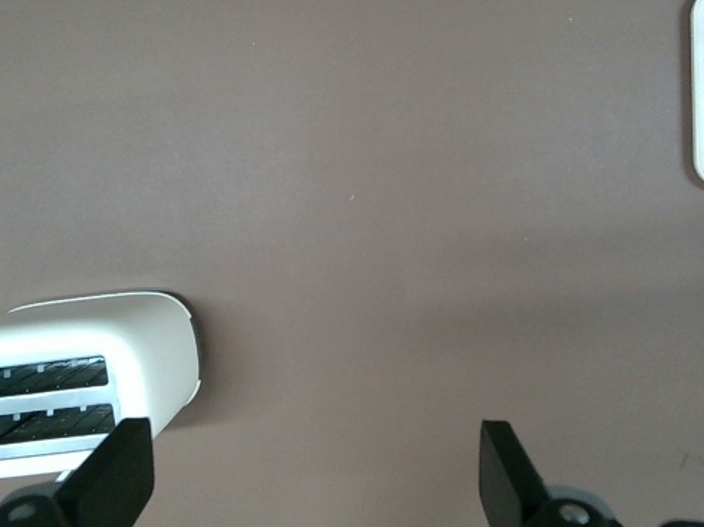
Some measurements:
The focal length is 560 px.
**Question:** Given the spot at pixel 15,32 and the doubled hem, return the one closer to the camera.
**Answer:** not in the image

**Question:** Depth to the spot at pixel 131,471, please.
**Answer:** roughly 0.139 meters

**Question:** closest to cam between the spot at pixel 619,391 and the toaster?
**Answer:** the toaster

